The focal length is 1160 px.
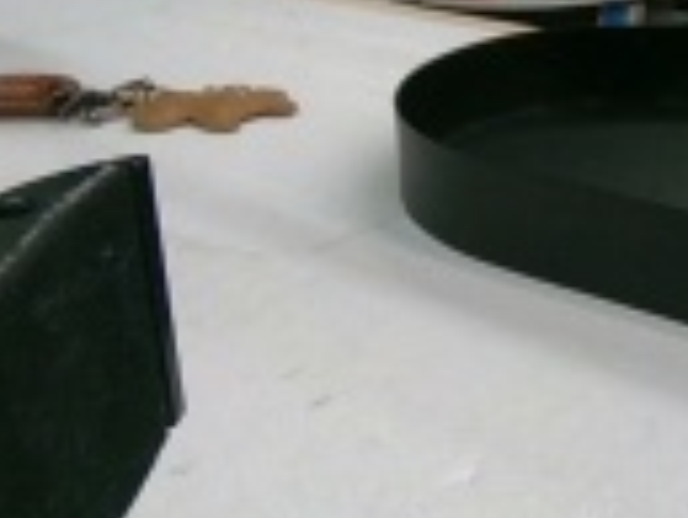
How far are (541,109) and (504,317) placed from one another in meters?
0.152

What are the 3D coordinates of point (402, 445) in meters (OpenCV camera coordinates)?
(0.013, 0.037, 0.239)

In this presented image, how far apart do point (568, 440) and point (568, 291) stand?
0.067 metres

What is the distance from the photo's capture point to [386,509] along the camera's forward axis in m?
0.222

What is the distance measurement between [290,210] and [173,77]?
164 millimetres

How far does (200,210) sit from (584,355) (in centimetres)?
14.1

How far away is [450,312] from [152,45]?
12.03 inches

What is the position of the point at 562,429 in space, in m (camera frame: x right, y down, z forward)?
(0.045, 0.035, 0.238)

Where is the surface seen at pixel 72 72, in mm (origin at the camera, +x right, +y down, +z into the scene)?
(-111, -80, 518)

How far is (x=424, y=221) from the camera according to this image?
0.333 meters

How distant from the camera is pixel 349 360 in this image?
272mm

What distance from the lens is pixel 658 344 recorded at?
0.867ft

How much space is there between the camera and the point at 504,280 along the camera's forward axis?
302mm

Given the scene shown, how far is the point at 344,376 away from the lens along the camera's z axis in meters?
0.267

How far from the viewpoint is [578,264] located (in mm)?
289

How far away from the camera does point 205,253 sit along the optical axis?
1.097 ft

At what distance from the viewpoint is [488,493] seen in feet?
0.730
